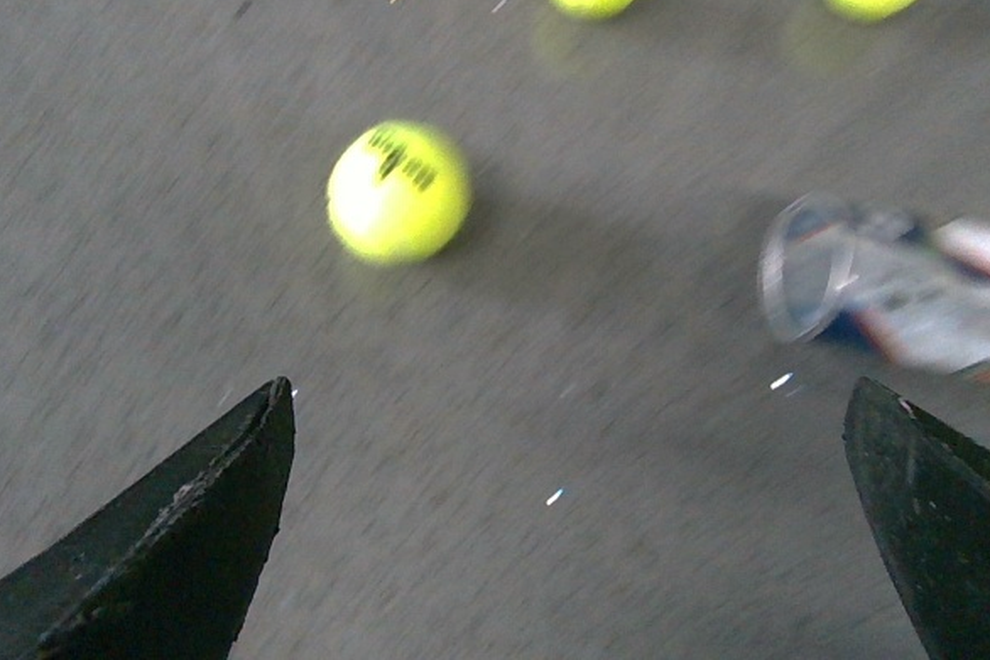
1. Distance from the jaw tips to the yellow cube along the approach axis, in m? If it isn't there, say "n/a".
n/a
